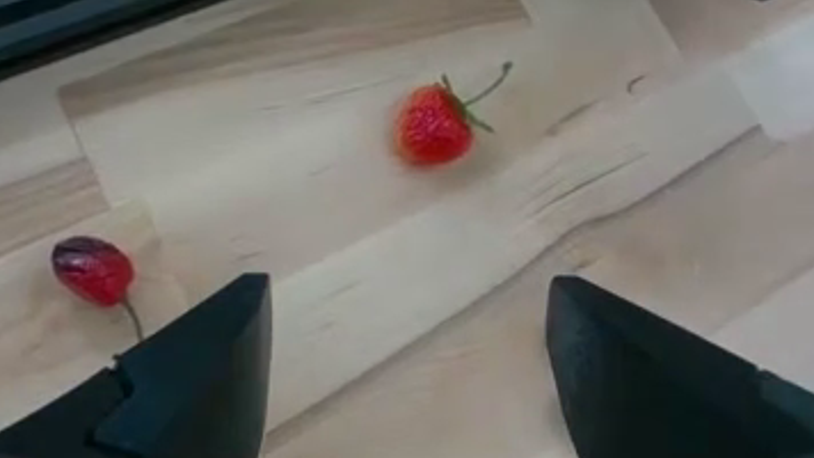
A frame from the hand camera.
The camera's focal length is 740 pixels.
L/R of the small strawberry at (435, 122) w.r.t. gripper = right
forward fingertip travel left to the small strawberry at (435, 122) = 0.143 m
